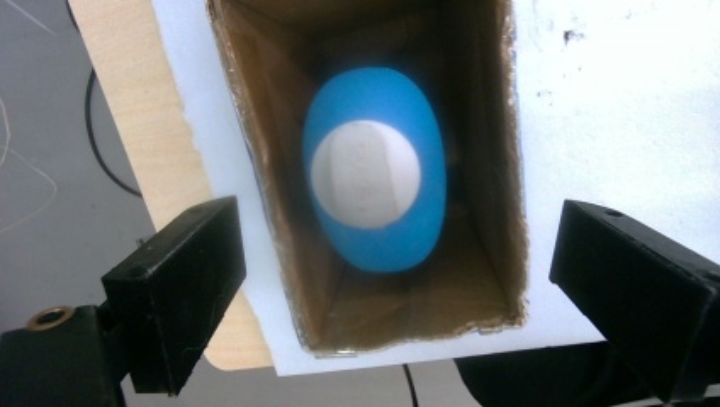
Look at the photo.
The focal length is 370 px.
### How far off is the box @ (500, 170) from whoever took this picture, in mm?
The camera is 139 mm from the box @ (500, 170).

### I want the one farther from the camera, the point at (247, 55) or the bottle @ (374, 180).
The point at (247, 55), by depth.

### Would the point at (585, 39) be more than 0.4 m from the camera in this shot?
no

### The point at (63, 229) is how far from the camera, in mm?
Looks like 1138 mm.

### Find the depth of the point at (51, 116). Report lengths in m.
1.042 m, roughly.

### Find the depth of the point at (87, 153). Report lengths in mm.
1058 mm, roughly.

